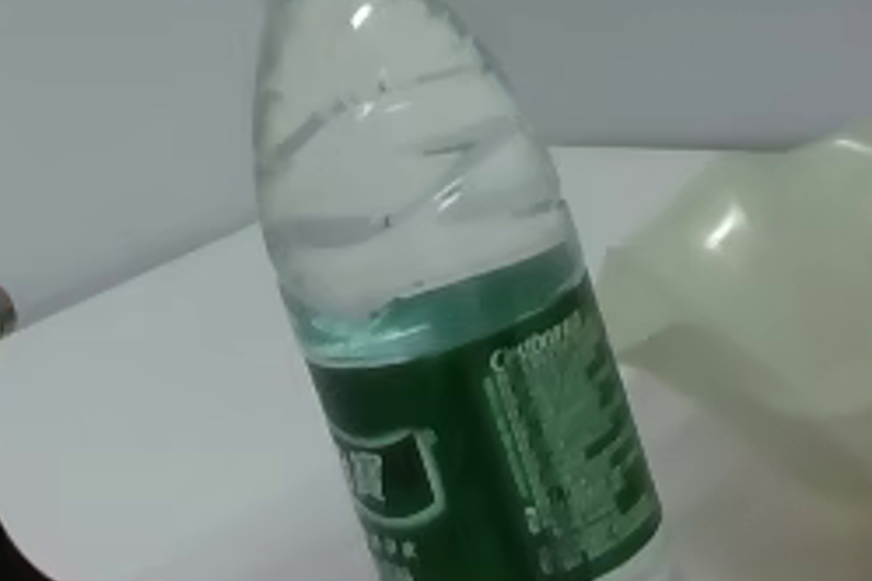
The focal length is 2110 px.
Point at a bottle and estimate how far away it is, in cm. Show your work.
Pixel: (425, 250)
Edge pixels: (298, 332), (575, 244)
Size in the image = √((575 - 298)² + (332 - 244)²) = 291 px
Physical size ≈ 5.8 cm
Distance from the camera = focal length · physical size / size in the image = 2110 · 5.8 / 291 = 42.1 cm
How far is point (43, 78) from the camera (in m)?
0.913
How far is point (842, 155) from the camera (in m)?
0.566
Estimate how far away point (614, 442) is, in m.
0.425
